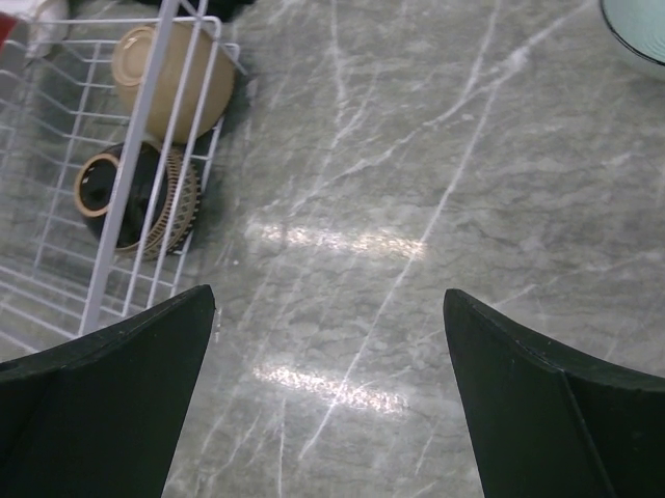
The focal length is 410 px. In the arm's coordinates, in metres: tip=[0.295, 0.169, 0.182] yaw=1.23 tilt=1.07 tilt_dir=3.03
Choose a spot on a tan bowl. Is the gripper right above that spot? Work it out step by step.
Tan bowl: pixel (132, 49)
Spot straight below the gripper: (424, 304)
Offset right in the picture ≈ -0.221 m
Offset up in the picture ≈ 0.212 m
Picture right, in the arm's axes = (cos(yaw), sin(yaw)) = (cos(1.23), sin(1.23)) = (0.334, 0.942)
Picture up, in the arm's axes = (-sin(yaw), cos(yaw)) = (-0.942, 0.334)
Move = offset right · picture right + offset up · picture up = -0.221 · (0.334, 0.942) + 0.212 · (-0.942, 0.334) = (-0.274, -0.137) m
Goal = tip + move = (0.295, 0.169) + (-0.274, -0.137) = (0.021, 0.032) m
Distance to move = √((-0.274)² + (-0.137)²) = 0.306 m
Lined up (within 0.02 m)? 0.306 ≥ 0.02, so no
